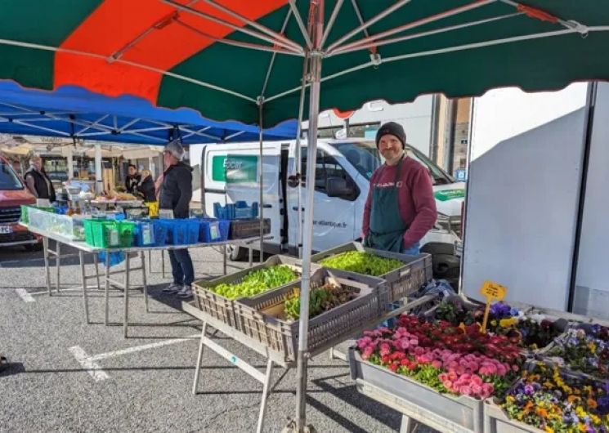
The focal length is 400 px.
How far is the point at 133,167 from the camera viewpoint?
11312 mm

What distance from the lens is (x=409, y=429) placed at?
173cm

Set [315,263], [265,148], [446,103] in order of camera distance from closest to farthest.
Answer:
1. [315,263]
2. [265,148]
3. [446,103]

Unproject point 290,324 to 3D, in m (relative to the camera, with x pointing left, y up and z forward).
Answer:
(0.06, -0.51, 1.87)

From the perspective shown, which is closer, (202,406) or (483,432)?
(483,432)

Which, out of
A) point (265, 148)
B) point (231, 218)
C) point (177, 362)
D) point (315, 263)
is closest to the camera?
point (315, 263)

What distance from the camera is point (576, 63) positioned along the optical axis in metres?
2.39

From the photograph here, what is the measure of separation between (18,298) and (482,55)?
5.63m

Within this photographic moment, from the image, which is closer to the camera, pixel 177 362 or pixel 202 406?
pixel 202 406

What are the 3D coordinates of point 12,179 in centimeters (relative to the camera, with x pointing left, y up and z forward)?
(596, 76, 817)

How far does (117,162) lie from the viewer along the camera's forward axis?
984 inches

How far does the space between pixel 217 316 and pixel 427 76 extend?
2.27 m

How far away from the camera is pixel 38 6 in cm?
205

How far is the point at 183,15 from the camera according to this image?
2377 millimetres

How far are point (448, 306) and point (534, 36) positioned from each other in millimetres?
1608

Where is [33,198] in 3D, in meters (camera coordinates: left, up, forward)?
(5.40, 0.37, 8.00)

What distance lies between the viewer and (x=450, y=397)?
1.51m

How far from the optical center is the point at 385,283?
2.42m

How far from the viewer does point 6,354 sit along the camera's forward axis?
347 centimetres

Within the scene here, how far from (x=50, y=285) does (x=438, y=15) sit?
5409 millimetres

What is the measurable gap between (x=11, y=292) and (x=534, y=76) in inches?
242

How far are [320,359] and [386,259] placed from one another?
1271 millimetres
